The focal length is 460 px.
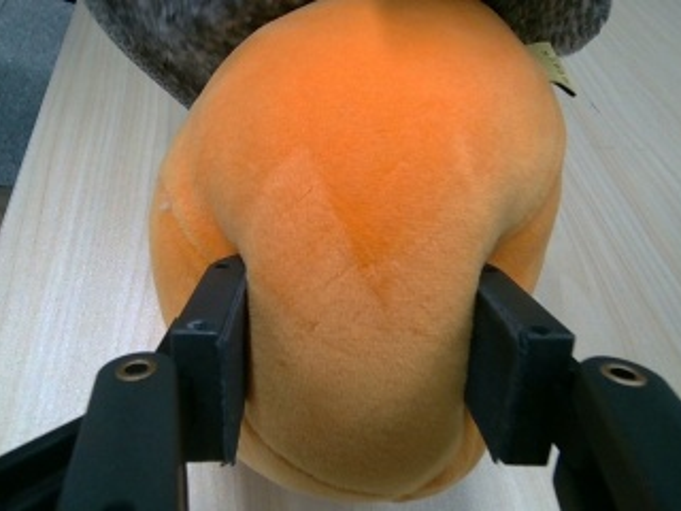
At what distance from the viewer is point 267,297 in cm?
8.2

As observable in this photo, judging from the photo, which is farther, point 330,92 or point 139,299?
point 139,299

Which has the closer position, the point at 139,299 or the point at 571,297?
the point at 139,299

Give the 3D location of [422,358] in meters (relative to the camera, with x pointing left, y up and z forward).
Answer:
(-0.014, -0.018, 0.080)

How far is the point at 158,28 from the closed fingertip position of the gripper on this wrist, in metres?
0.09

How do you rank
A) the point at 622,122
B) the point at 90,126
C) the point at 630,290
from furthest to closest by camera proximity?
the point at 622,122 > the point at 630,290 > the point at 90,126

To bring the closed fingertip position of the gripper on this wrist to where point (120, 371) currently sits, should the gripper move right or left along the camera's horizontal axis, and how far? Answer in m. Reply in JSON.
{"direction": "left", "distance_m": 0.031}

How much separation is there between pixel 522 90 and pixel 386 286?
1.85 inches

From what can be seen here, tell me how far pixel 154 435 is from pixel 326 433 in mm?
37

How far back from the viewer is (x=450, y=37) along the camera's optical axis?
9.0cm

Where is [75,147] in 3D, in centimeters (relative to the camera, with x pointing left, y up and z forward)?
(12.3, 5.0, 20.4)

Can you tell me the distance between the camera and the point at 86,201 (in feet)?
0.62

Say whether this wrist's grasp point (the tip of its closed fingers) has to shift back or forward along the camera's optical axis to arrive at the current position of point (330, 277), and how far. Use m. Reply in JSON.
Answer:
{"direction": "back", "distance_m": 0.033}

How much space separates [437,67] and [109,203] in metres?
0.16

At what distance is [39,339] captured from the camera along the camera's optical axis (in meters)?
0.15

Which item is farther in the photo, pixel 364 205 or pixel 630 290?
pixel 630 290

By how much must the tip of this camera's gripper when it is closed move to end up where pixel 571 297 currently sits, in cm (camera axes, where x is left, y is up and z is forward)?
(-10.8, -1.3, 11.3)

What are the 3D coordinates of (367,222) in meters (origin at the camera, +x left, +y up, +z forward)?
(-0.004, 0.006, 0.080)

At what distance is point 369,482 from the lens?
84 millimetres

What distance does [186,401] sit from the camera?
0.220 ft

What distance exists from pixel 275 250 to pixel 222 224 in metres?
0.02

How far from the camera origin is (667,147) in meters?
0.33

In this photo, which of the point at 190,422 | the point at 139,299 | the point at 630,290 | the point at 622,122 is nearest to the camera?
the point at 190,422

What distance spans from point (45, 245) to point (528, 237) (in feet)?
0.56

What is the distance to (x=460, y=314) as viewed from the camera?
3.22 inches

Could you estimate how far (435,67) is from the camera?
86 millimetres
